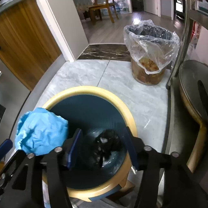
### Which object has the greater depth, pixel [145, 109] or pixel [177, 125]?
Looking at pixel [145, 109] and pixel [177, 125], the one further back is pixel [145, 109].

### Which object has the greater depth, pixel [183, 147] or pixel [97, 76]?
Looking at pixel [183, 147] and pixel [97, 76], the one further back is pixel [97, 76].

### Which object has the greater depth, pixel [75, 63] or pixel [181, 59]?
Looking at pixel [75, 63] and pixel [181, 59], the one further back is pixel [75, 63].

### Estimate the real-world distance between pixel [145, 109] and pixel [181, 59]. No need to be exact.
distance from pixel [145, 109] to pixel [181, 59] is roughly 31 cm

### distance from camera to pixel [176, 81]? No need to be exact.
The picture puts pixel [176, 81] at a depth of 37 cm.

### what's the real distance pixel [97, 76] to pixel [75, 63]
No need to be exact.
The segment joining pixel [97, 76] and pixel [75, 63] has a length of 30 cm.

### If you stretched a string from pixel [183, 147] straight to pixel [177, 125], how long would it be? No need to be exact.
A string stretched from pixel [183, 147] to pixel [177, 125] would measure 9 cm.

